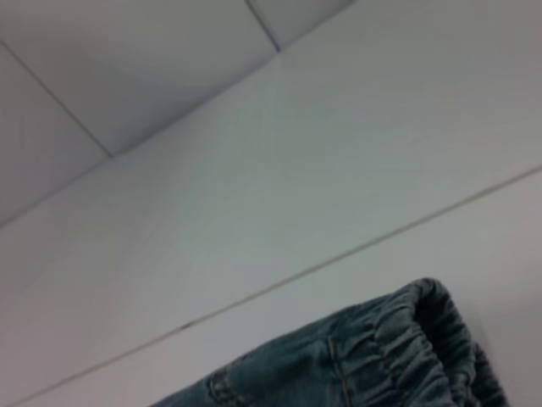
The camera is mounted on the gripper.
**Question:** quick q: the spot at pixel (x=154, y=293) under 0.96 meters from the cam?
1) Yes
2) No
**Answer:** 1)

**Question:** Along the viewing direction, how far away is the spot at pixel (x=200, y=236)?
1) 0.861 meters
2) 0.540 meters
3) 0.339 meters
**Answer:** 2)

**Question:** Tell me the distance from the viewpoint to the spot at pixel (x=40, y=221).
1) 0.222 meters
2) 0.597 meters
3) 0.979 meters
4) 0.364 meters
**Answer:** 3)

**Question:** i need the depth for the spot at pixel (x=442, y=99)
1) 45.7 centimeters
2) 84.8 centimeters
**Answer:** 1)

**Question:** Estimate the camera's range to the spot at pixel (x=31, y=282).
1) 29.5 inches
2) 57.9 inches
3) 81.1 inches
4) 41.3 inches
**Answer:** 1)

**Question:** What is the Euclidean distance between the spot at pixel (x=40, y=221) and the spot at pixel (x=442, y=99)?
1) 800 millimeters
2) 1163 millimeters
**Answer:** 1)

